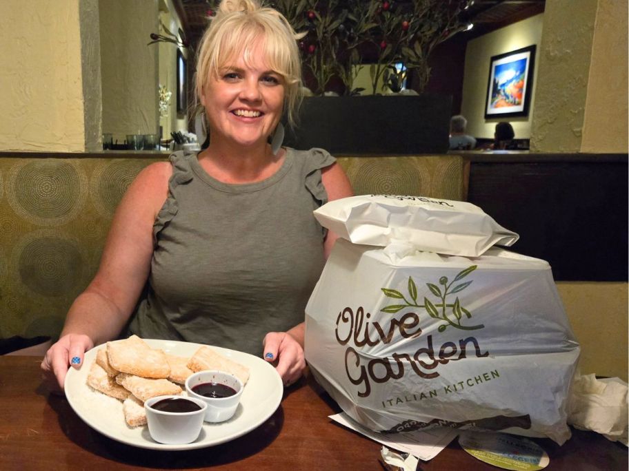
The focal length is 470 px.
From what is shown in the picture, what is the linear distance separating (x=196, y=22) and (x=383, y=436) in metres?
8.02

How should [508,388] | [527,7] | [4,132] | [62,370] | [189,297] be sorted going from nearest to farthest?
[508,388] → [62,370] → [189,297] → [4,132] → [527,7]

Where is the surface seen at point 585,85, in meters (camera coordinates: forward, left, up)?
(1.51, -0.86, 0.48)

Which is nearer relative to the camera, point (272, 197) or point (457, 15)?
point (272, 197)

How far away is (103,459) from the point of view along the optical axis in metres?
0.65

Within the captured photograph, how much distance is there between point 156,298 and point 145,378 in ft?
1.77

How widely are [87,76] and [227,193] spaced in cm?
68

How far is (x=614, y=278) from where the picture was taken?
1559 millimetres

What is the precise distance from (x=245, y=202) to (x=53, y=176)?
59 cm

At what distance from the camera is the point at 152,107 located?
13.6 ft

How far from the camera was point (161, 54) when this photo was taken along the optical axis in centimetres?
506

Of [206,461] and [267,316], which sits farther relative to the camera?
[267,316]

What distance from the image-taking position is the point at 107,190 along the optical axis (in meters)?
1.35

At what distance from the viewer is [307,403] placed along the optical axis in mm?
812

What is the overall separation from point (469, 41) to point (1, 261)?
9214mm

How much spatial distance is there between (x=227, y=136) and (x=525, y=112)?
6.96 meters

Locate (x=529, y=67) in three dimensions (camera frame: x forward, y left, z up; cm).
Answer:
(699, -317, 249)

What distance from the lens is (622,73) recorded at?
1.49m

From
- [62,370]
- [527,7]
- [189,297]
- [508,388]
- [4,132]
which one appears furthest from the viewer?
[527,7]

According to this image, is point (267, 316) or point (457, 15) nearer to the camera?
point (267, 316)

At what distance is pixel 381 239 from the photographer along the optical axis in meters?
0.70

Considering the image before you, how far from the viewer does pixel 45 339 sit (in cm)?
127

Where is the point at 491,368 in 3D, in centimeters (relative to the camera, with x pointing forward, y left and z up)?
(64, -24, -18)
